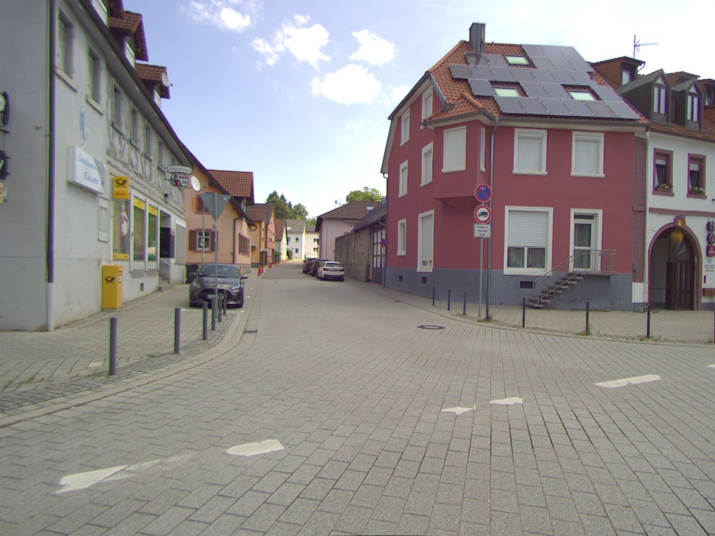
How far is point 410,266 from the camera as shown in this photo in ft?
75.9

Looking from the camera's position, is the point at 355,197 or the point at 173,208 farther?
the point at 355,197

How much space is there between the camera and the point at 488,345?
8.69m

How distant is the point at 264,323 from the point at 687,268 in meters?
20.2

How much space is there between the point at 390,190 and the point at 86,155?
1809 cm

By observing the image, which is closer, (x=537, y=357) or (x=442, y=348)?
(x=537, y=357)

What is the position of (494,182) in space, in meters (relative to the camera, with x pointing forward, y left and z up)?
(18.46, -5.84, 3.50)

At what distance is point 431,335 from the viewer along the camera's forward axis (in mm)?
9799

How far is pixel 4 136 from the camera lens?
9.61m

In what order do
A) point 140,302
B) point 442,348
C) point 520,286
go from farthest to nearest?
point 520,286
point 140,302
point 442,348

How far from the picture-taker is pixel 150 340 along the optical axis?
8620 mm

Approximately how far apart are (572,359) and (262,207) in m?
60.5

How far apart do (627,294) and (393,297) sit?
33.6ft

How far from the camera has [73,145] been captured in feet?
35.6

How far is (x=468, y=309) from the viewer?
15299mm

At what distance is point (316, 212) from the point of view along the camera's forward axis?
6173 cm

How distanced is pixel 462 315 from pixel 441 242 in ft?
19.6

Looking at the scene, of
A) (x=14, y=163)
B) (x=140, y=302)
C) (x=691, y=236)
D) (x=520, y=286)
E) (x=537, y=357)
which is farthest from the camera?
(x=691, y=236)

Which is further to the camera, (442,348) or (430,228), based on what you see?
(430,228)

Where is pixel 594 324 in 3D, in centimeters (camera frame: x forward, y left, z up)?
(1222, -680, -157)

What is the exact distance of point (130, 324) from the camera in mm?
10495

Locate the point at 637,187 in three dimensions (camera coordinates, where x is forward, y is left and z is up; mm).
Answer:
(18672, -12357, 3421)

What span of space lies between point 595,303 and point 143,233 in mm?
18367
